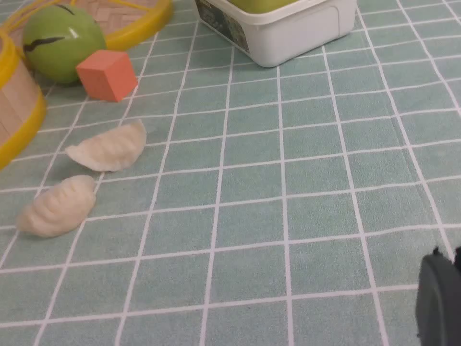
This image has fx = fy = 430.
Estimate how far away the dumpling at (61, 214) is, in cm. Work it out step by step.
Real size ≈ 3.3 cm
Edge pixels: (47, 190), (71, 230)
Size in the image = √((71 - 47)² + (230 - 190)²) = 47 px
Depth = focal length · real size / size in the image = 430 · 3.3 / 47 = 30.2 cm
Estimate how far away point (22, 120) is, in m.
0.399
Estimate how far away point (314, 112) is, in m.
0.392
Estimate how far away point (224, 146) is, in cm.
37.3
